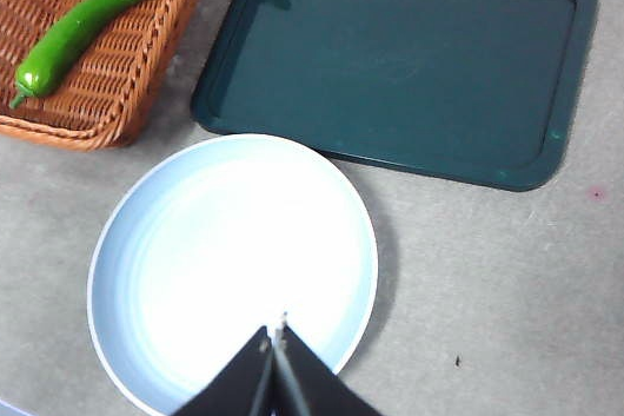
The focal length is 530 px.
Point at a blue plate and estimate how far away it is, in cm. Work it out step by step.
Position in the image: (230, 262)
Edges: (87, 305), (372, 229)
Size in the image = sqrt((372 - 87)^2 + (305 - 229)^2) = 295 px
Physical size: about 19.8 cm
Distance from the camera = focal length * physical size / size in the image = 530 * 19.8 / 295 = 35.6 cm
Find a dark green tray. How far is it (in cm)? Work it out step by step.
Position in the image: (395, 66)
Edges: (221, 24), (580, 91)
Size in the image = sqrt((580 - 221)^2 + (91 - 24)^2) = 365 px
Physical size: about 27.1 cm
Distance from the camera = focal length * physical size / size in the image = 530 * 27.1 / 365 = 39.4 cm
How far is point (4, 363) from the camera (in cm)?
39.4
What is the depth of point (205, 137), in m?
0.415
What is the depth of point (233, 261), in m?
0.373
